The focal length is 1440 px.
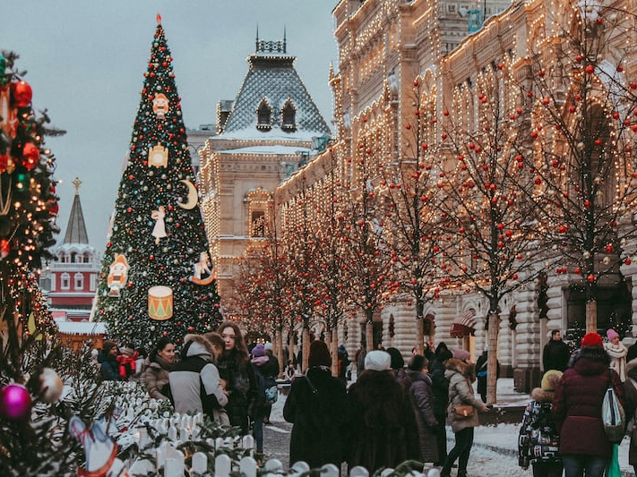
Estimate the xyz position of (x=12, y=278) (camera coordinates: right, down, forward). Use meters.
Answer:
(-4.33, 0.57, 20.46)

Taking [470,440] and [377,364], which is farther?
[470,440]

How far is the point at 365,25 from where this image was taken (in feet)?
216

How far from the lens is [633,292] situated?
105 feet

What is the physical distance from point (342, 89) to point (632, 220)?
4057cm

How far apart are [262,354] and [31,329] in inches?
297

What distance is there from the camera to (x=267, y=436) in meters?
25.9

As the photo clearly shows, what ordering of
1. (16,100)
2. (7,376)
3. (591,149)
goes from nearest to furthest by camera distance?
(7,376)
(16,100)
(591,149)

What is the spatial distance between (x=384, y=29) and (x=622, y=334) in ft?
91.8

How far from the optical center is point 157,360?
16.4 metres

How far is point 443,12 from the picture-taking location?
53070 mm

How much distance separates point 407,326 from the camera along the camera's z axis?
5733 cm

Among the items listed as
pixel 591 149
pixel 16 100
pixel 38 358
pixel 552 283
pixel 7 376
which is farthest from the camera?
pixel 552 283

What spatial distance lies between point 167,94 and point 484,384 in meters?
13.5

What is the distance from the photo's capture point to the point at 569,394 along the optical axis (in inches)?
462

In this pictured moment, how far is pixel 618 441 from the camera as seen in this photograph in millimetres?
11519

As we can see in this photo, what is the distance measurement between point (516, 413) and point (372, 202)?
1210 inches

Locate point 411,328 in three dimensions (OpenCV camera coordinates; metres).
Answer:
(3.70, 3.60, 57.32)

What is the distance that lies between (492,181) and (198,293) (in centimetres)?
1464

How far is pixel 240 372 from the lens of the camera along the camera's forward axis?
47.5ft

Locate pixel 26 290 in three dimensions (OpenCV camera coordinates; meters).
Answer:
(-5.21, 0.93, 25.75)

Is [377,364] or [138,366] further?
[138,366]

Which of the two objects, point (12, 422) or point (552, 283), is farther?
point (552, 283)
